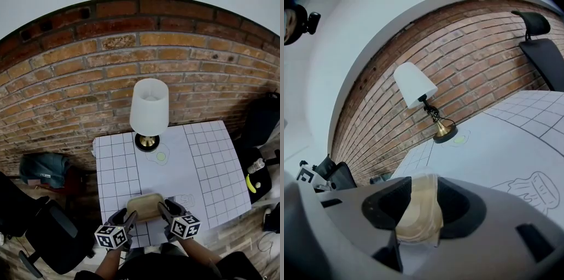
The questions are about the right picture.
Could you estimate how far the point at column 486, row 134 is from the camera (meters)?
0.228 m.
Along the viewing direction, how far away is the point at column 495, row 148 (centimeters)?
16.7 cm.
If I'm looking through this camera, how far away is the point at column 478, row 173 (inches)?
5.9 in.
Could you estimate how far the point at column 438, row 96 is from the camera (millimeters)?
428 mm.
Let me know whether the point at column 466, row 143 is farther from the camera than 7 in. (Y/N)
Y.
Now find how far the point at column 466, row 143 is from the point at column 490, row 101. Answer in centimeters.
33.8 cm.
